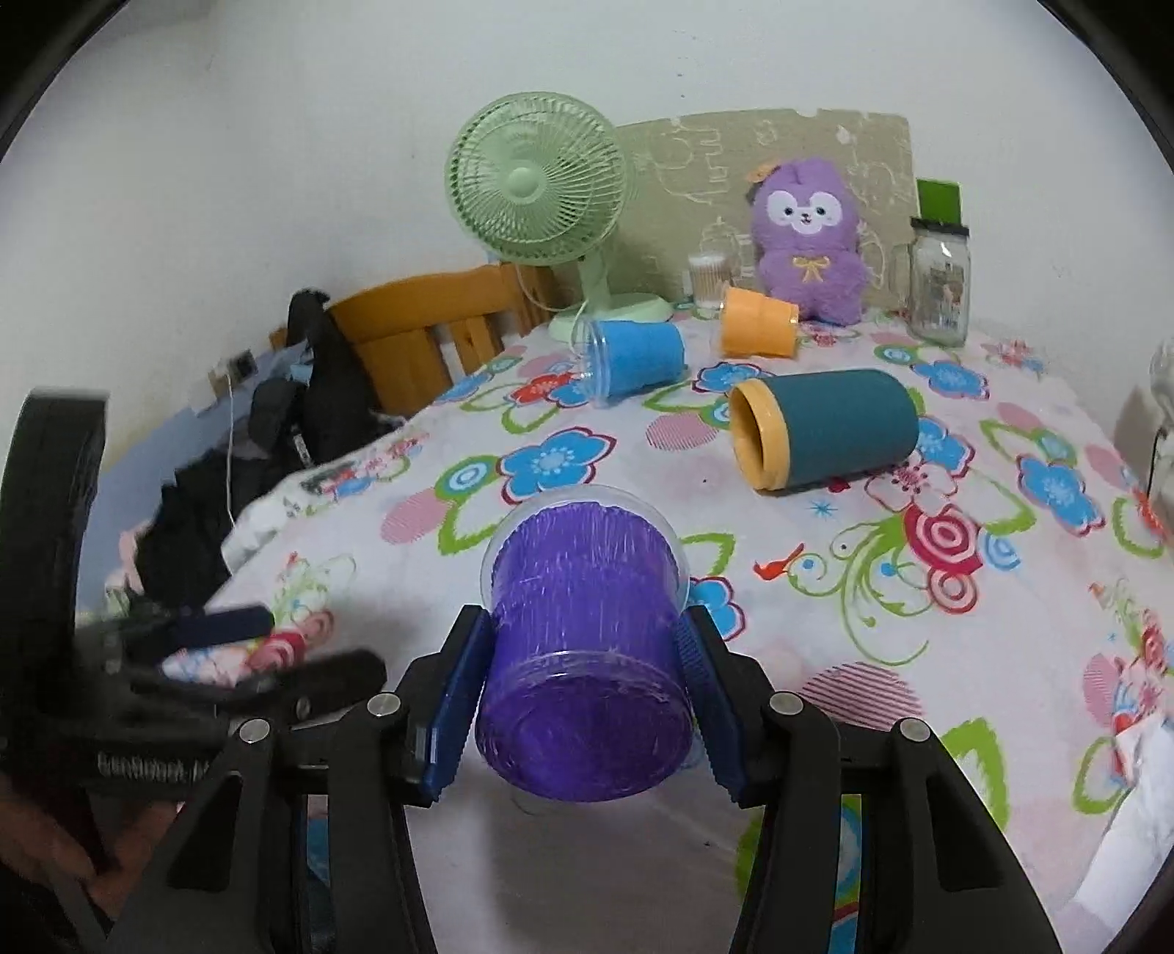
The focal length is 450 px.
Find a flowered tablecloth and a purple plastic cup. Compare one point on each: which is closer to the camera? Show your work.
Flowered tablecloth: pixel (918, 624), depth ≈ 15.2 cm
Purple plastic cup: pixel (588, 654), depth ≈ 9.1 cm
Comparison: 9.1 < 15.2
Closer to the camera: purple plastic cup
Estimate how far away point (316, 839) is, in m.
0.124
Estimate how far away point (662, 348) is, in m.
0.354
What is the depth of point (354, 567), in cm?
27.4
